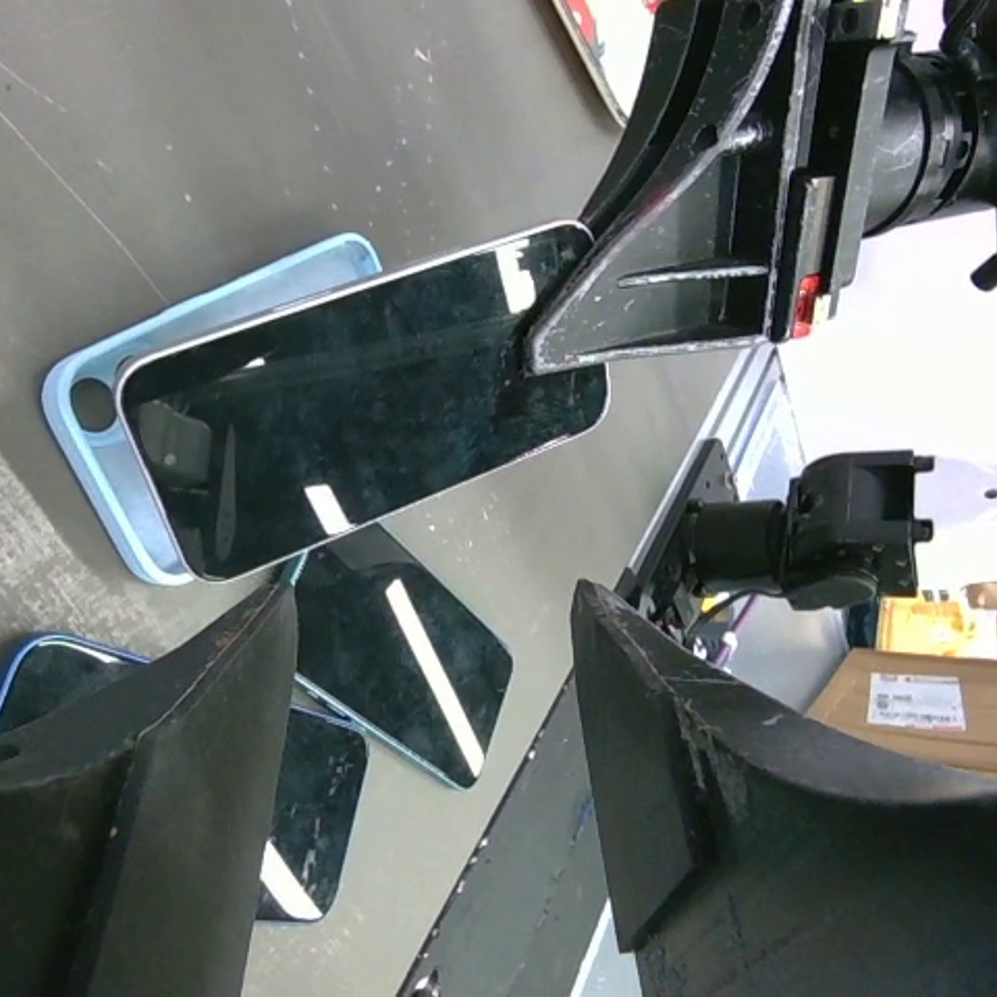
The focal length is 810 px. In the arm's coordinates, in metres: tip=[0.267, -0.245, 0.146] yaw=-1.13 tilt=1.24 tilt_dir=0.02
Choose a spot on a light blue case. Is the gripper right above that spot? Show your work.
Light blue case: at (104, 457)
Spot straight below the gripper: (84, 618)
Gap right in the image ~ 0.001 m
Gap up in the image ~ 0.047 m
Image right, in the arm's axes = (cos(yaw), sin(yaw)) = (cos(-1.13), sin(-1.13)) = (0.427, -0.904)
Image up, in the arm's axes = (-sin(yaw), cos(yaw)) = (0.904, 0.427)
Move = gap right * image right + gap up * image up = 0.001 * (0.427, -0.904) + 0.047 * (0.904, 0.427) = (0.043, 0.019) m
Goal = tip + move = (0.267, -0.245) + (0.043, 0.019) = (0.310, -0.226) m
Distance to move = sqrt(0.043**2 + 0.019**2) = 0.047 m
Lined up (within 0.02 m)? 0.047 >= 0.02, so no
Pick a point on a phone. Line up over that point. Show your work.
Phone: at (57, 669)
Spot straight below the gripper: (84, 618)
Gap right in the image ~ -0.011 m
Gap up in the image ~ -0.015 m
Image right, in the arm's axes = (cos(yaw), sin(yaw)) = (cos(-1.13), sin(-1.13)) = (0.427, -0.904)
Image up, in the arm's axes = (-sin(yaw), cos(yaw)) = (0.904, 0.427)
Move = gap right * image right + gap up * image up = -0.011 * (0.427, -0.904) + (-0.015) * (0.904, 0.427) = (-0.018, 0.004) m
Goal = tip + move = (0.267, -0.245) + (-0.018, 0.004) = (0.249, -0.241) m
Distance to move = sqrt((-0.018)**2 + 0.004**2) = 0.018 m
Lined up before the move (within 0.02 m)? 0.018 < 0.02, so yes
